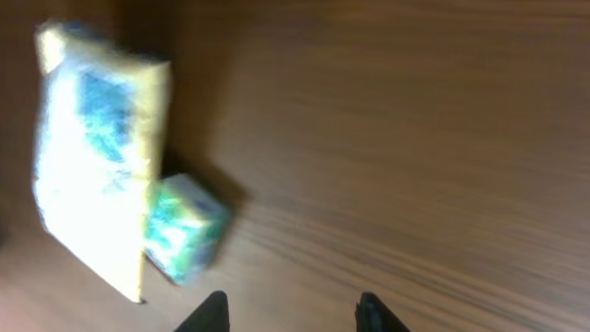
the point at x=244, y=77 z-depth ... 24.9 cm.
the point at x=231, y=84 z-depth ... 25.5 cm.
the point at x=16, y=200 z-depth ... 46.3 cm.
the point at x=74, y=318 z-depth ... 45.4 cm.
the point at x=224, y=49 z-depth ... 25.2 cm.
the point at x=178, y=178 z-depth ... 28.1 cm.
